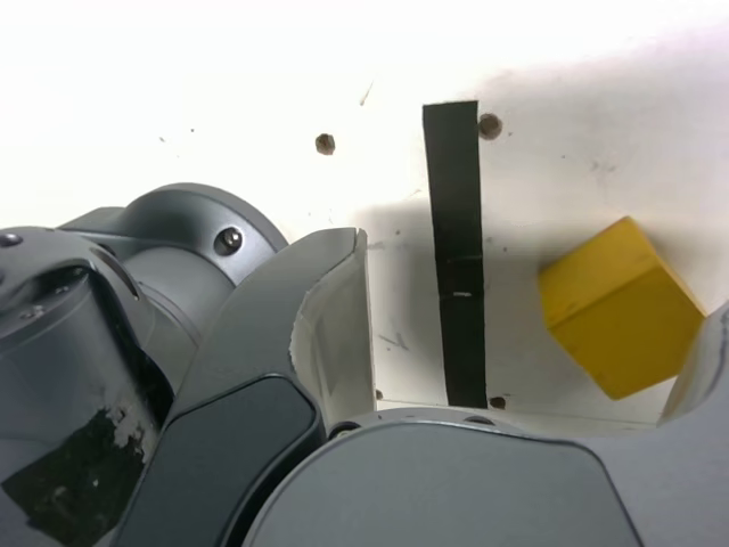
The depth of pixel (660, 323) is 13.9 cm.
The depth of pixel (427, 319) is 21.0 cm.
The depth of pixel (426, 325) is 21.1 cm.
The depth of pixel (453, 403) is 23.1 cm.
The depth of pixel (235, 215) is 19.7 cm.
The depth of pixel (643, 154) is 15.3 cm.
